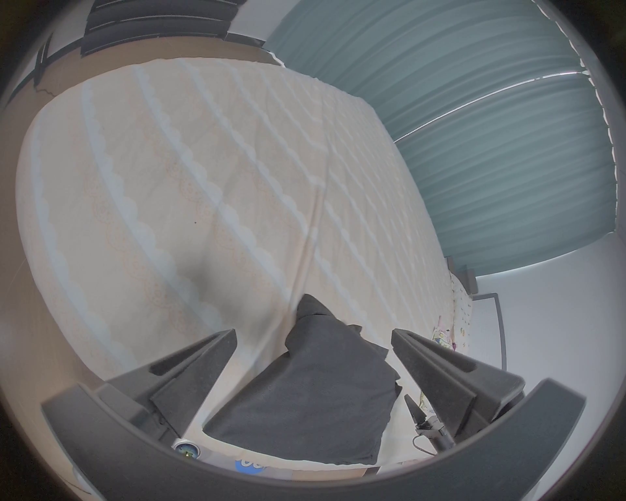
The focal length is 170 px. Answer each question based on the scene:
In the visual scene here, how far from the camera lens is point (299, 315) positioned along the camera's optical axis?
0.576 ft

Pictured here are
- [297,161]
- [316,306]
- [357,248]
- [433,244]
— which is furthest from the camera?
[433,244]

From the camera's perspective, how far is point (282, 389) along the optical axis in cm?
12.8

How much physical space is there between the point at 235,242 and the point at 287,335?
0.361 ft

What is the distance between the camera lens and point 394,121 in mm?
1077

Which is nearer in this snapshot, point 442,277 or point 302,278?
point 302,278

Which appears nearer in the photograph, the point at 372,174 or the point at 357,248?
the point at 357,248

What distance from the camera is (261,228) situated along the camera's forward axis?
0.179m

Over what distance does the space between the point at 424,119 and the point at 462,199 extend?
0.757m

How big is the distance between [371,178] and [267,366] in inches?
18.55

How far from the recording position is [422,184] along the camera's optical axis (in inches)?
50.66

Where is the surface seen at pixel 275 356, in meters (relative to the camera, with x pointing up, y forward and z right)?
(-0.108, 0.155, -0.036)

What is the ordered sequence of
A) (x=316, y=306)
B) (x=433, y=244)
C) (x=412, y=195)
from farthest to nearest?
1. (x=433, y=244)
2. (x=412, y=195)
3. (x=316, y=306)

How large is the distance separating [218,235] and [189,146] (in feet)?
0.347

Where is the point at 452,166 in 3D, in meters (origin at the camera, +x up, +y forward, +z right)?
(0.689, 1.054, 1.160)

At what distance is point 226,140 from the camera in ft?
0.558

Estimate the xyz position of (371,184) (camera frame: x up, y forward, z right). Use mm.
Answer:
(174, 416, 157)

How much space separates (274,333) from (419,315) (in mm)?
514

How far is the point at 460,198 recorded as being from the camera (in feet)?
3.802

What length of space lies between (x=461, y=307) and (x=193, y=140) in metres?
1.697

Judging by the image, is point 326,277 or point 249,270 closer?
point 249,270

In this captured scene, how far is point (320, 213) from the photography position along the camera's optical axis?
248mm

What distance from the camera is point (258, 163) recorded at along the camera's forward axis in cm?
19.5
